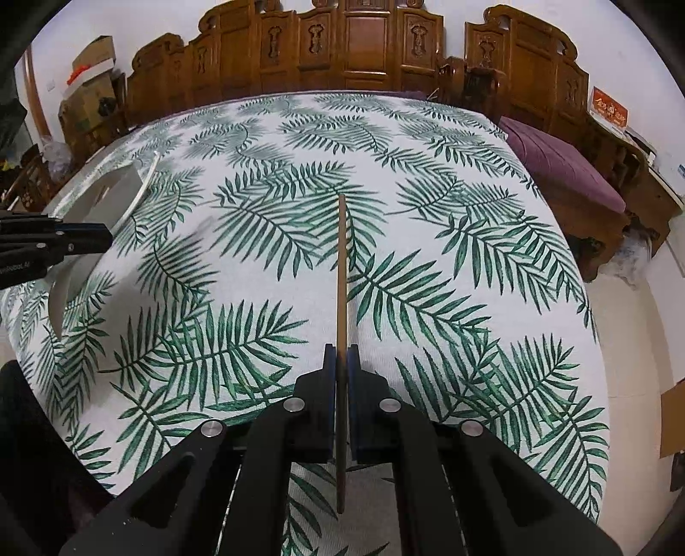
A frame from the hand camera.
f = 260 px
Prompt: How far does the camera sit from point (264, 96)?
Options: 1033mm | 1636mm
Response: 1033mm

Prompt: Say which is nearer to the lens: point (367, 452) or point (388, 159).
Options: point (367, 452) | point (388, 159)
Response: point (367, 452)

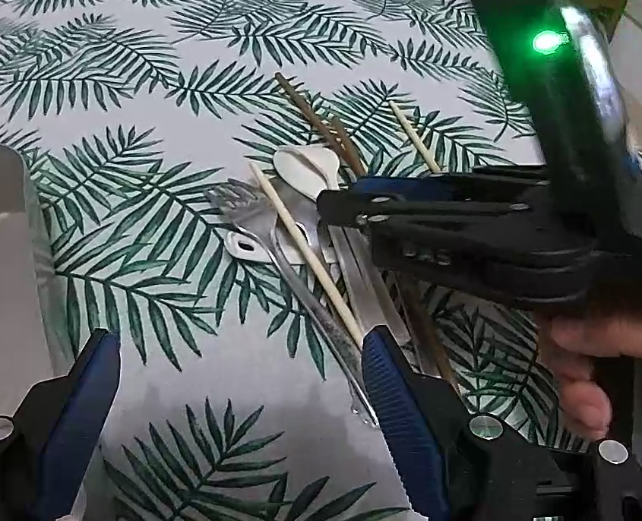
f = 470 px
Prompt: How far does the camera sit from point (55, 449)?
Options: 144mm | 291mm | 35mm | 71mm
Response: 71mm

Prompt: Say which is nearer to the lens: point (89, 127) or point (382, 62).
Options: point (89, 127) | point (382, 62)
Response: point (89, 127)

